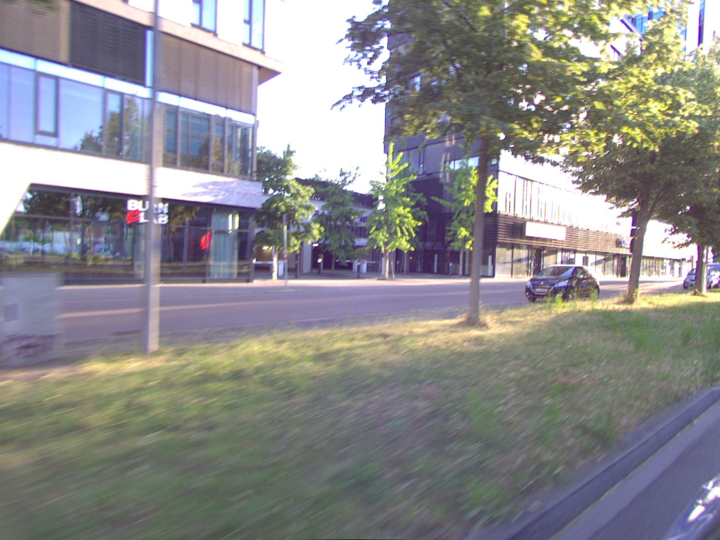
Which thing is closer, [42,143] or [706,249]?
[42,143]

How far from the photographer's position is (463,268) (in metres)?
33.1

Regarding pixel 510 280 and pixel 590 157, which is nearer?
pixel 590 157

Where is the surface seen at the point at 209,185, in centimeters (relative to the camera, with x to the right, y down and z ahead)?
(-640, -347, 1891)

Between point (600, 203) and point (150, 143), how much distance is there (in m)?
49.9

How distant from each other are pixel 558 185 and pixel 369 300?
31.6 meters

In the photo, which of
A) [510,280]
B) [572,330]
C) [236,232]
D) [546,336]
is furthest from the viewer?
[510,280]

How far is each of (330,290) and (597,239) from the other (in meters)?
37.0

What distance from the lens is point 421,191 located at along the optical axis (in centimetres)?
3653

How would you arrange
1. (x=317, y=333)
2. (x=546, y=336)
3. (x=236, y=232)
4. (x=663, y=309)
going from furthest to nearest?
(x=236, y=232), (x=663, y=309), (x=546, y=336), (x=317, y=333)

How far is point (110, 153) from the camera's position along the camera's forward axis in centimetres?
1665

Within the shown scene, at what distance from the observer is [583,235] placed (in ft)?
157

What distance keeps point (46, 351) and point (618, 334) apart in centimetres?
978

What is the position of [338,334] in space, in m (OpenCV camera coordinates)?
(-0.37, 1.05, 7.61)

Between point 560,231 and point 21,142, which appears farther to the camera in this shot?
point 560,231

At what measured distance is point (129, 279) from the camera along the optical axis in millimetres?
17195

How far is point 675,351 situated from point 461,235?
24477 millimetres

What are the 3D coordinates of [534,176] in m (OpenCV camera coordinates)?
(14.39, -7.48, 36.91)

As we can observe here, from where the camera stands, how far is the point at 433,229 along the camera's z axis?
46.9 metres

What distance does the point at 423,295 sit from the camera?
57.9 feet

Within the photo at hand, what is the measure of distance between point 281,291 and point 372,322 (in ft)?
26.3

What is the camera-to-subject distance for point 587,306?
13315 millimetres

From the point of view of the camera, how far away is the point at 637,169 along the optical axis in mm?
16952
